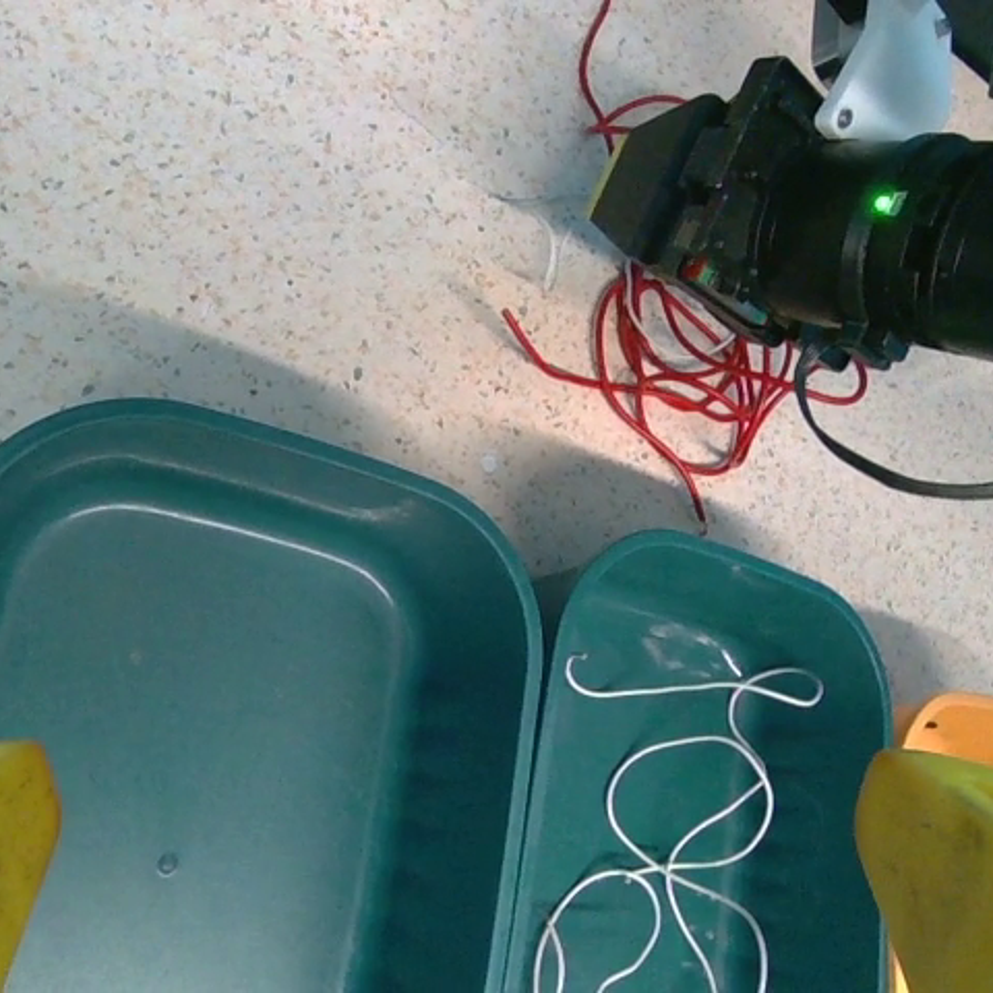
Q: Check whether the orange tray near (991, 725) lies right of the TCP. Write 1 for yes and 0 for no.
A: 1
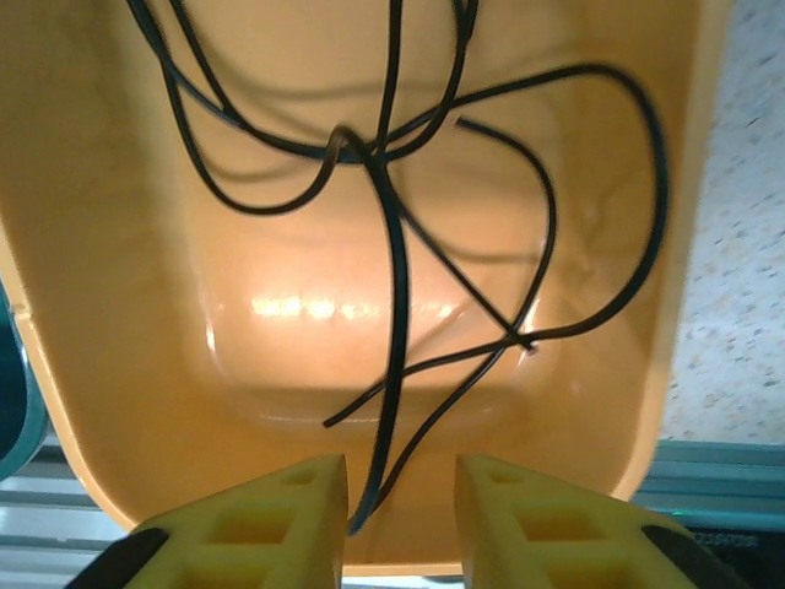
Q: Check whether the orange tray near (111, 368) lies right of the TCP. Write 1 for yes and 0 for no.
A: 0
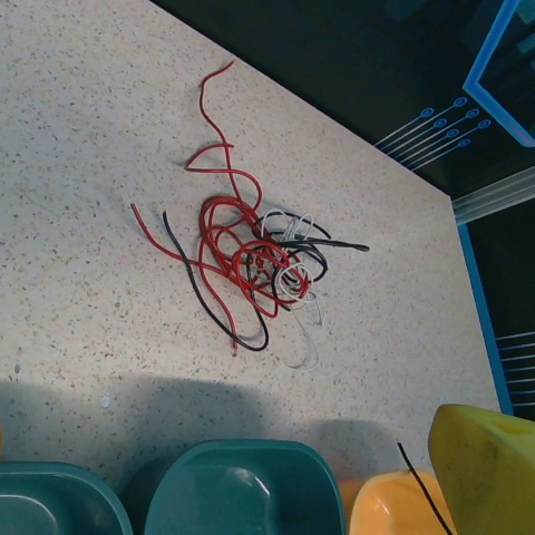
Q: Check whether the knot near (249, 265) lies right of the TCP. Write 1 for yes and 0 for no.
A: 1
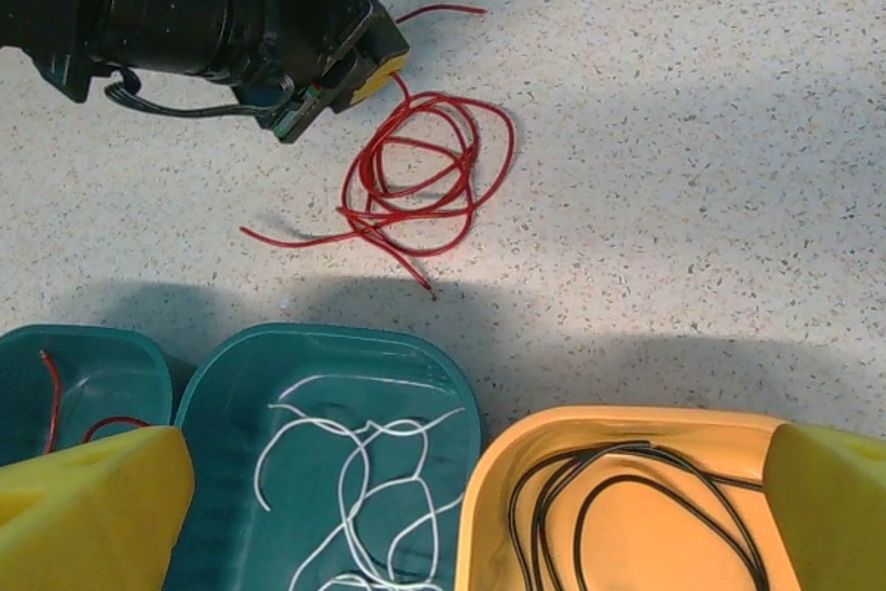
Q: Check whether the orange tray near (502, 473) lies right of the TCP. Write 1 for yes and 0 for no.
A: 1
